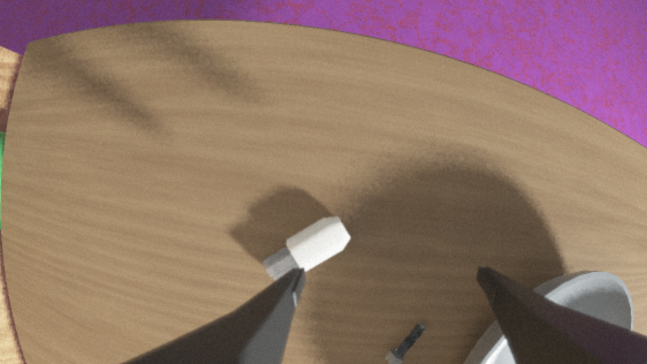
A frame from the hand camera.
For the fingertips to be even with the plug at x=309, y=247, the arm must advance thirty millimetres.
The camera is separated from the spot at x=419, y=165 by one hundred fifty-one millimetres.
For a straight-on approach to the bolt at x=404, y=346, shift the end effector eleven millimetres to the right and sixty-three millimetres down.
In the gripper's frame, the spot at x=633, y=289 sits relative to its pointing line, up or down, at seventy-four millimetres down.
